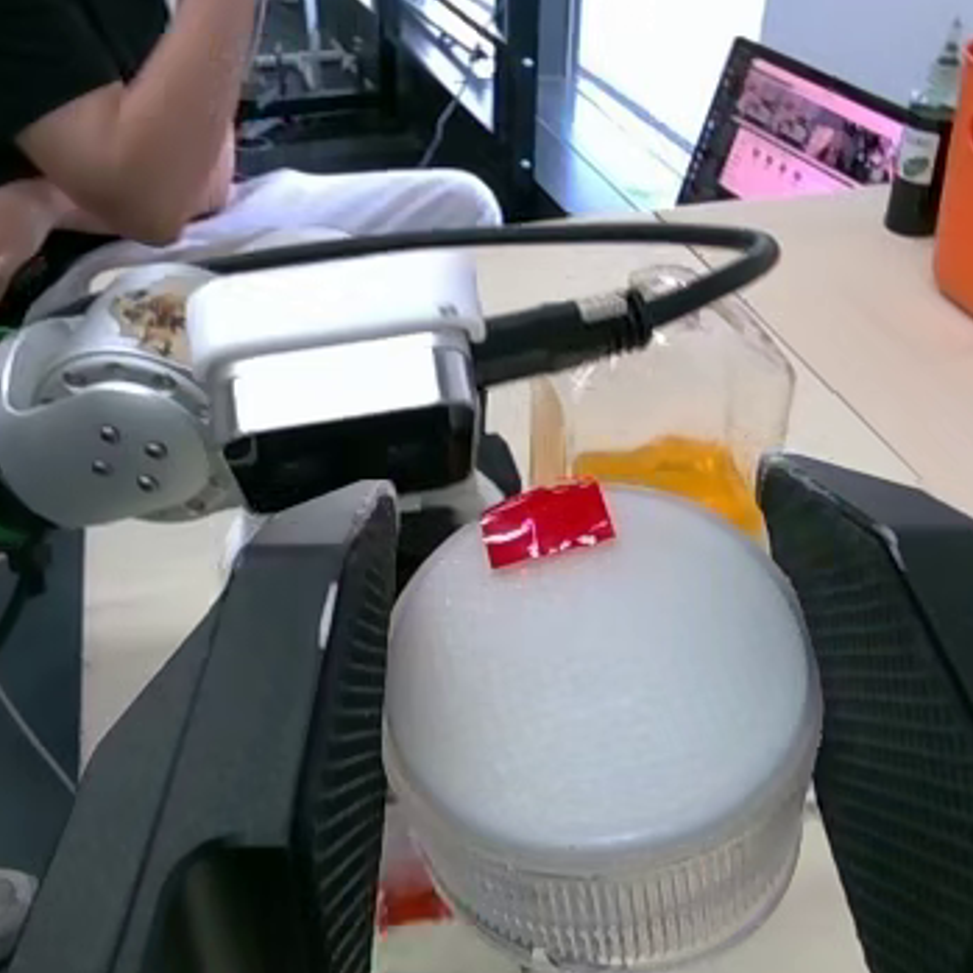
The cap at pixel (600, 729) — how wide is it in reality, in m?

About 0.034 meters, judging by the image.

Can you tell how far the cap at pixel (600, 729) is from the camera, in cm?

That's 8.2 centimeters.

